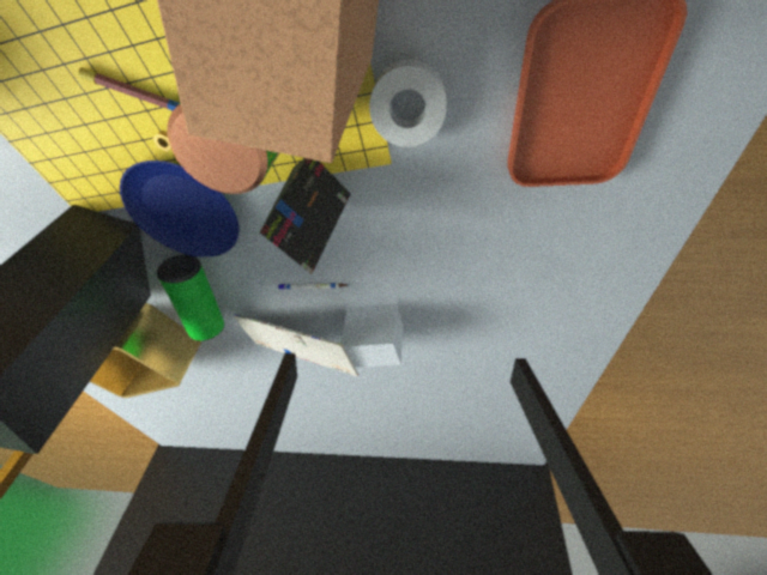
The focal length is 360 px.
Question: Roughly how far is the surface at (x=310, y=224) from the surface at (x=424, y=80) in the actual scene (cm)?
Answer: 16 centimeters

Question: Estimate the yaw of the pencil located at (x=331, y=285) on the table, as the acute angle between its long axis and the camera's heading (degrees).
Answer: 79 degrees

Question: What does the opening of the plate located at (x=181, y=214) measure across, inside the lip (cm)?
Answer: 13 centimeters

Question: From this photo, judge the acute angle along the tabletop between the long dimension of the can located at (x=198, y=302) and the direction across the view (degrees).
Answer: 86 degrees

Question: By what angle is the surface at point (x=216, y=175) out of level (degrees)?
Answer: 0 degrees

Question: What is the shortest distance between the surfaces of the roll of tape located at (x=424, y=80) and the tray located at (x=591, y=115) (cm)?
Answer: 6 centimeters

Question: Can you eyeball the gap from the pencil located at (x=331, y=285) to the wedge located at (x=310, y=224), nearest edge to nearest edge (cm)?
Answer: 12 centimeters

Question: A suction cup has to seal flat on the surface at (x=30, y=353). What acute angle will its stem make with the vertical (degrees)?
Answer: 90 degrees

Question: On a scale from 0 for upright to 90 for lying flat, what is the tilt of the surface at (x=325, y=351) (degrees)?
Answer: 69 degrees

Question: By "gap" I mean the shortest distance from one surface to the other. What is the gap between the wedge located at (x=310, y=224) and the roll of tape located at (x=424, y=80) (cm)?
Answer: 7 centimeters

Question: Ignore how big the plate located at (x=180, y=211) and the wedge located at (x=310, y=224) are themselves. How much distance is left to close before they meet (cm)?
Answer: 9 centimeters

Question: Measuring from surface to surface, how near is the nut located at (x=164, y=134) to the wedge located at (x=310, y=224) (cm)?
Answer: 12 centimeters

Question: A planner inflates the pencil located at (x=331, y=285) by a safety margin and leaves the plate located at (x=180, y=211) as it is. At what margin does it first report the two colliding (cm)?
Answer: 8 centimeters

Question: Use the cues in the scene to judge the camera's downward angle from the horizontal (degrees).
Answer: 43 degrees

